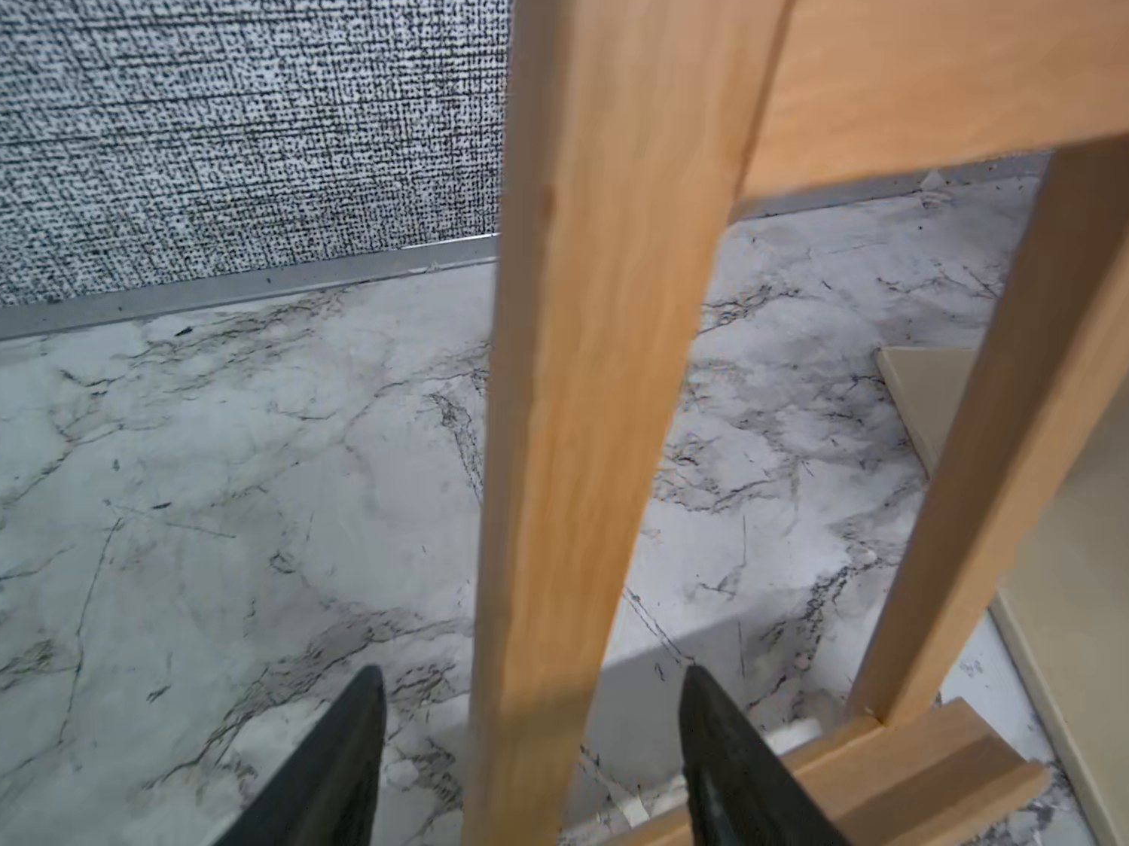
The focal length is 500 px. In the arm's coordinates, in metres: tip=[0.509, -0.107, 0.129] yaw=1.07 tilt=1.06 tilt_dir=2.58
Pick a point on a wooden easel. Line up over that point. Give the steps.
Wooden easel: at (721, 69)
Spot straight below the gripper: (495, 726)
Error right in the image ≈ 0.010 m
Error up in the image ≈ 0.036 m
Image right, in the arm's axes = (cos(yaw), sin(yaw)) = (cos(1.07), sin(1.07)) = (0.480, 0.877)
Image up, in the arm's axes = (-sin(yaw), cos(yaw)) = (-0.877, 0.480)
Move = error right × image right + error up × image up = 0.010 × (0.480, 0.877) + 0.036 × (-0.877, 0.480) = (-0.027, 0.026) m
Target = tip + move = (0.509, -0.107) + (-0.027, 0.026) = (0.482, -0.081) m
Distance to move = √((-0.027)² + 0.026²) = 0.037 m
Lined up before moving (within 0.02 m)? 0.037 ≥ 0.02, so no
